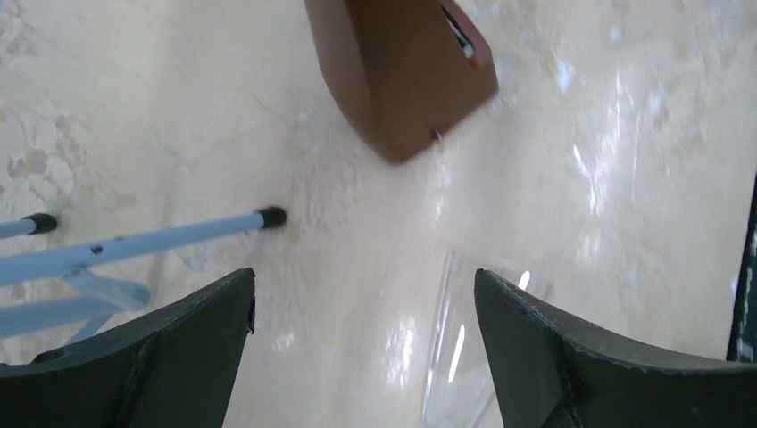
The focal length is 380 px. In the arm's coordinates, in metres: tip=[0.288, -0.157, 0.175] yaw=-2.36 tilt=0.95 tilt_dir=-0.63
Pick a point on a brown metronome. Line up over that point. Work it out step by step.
Brown metronome: at (403, 51)
Where the gripper would land: (415, 266)
Gap right in the picture ≈ 0.011 m, ignoring height (the point only appears left of the landing spot because of the viewpoint)
Gap up in the picture ≈ 0.109 m
Picture right, in the arm's axes = (cos(yaw), sin(yaw)) = (cos(-2.36), sin(-2.36)) = (-0.710, -0.704)
Picture up, in the arm's axes = (-sin(yaw), cos(yaw)) = (0.704, -0.710)
Move = gap right * picture right + gap up * picture up = 0.011 * (-0.710, -0.704) + 0.109 * (0.704, -0.710) = (0.069, -0.085) m
New position = tip + move = (0.288, -0.157) + (0.069, -0.085) = (0.357, -0.242) m
Length of the move = sqrt(0.069^2 + (-0.085)^2) = 0.109 m
Already lined up (within 0.02 m)? 0.109 >= 0.02, so no
